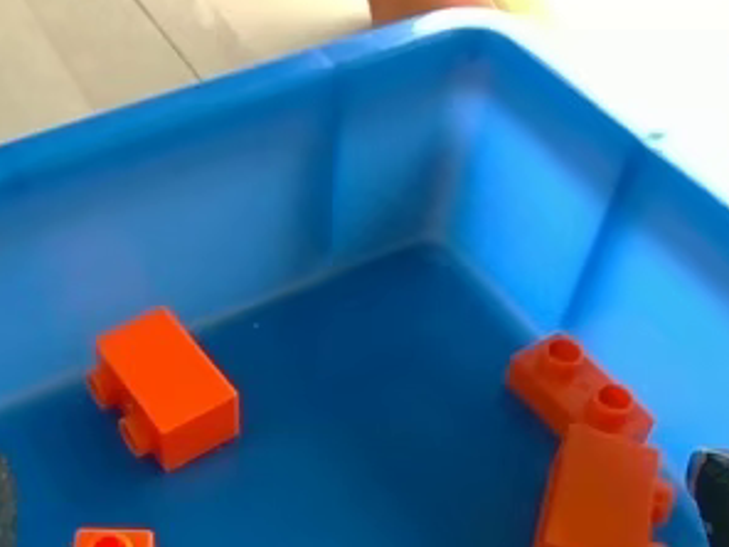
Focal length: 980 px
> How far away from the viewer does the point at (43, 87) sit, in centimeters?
About 31.0 centimeters.
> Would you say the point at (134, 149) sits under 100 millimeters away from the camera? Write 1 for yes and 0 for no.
0
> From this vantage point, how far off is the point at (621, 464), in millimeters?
Looks like 195 millimeters.
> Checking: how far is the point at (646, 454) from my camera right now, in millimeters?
Roughly 197 millimeters from the viewpoint.
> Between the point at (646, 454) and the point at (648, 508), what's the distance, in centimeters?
They're about 1.2 centimeters apart.
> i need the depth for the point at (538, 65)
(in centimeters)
The camera is 21.9 centimeters from the point at (538, 65).
